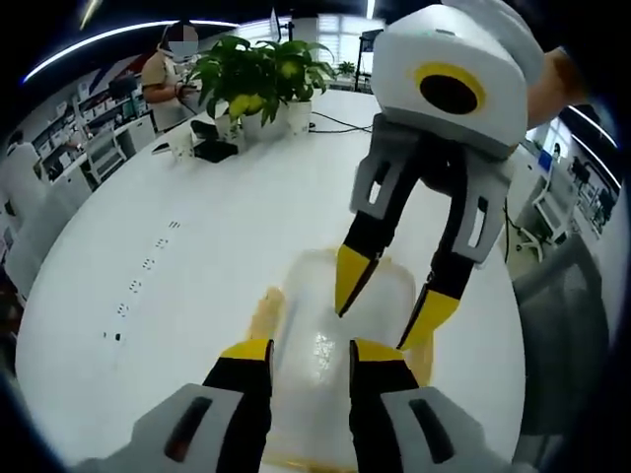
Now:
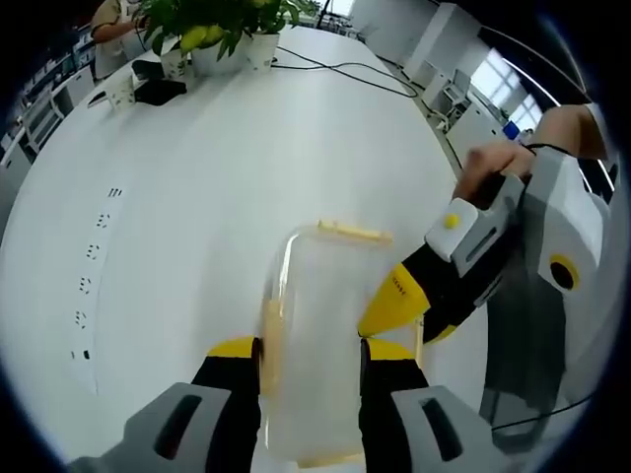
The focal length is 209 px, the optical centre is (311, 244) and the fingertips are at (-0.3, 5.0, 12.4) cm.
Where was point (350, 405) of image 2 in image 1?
[344, 407]
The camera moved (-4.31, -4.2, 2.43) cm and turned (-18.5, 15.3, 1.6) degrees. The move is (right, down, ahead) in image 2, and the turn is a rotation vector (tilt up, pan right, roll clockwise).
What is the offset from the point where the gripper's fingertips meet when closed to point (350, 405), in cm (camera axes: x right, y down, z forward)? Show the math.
Match in image 1: (344, 407)
Lens distortion: too large to triangulate
Estimated depth ≈ 16.3 cm
Right of the camera ≈ 4.0 cm
Down from the camera ≈ 16.3 cm
Offset = (right, down, depth) − fingertips = (4.0, 16.3, 16.3) − (-0.3, 5.0, 12.4) = (4.3, 11.3, 3.9) cm
Between the fingers? no
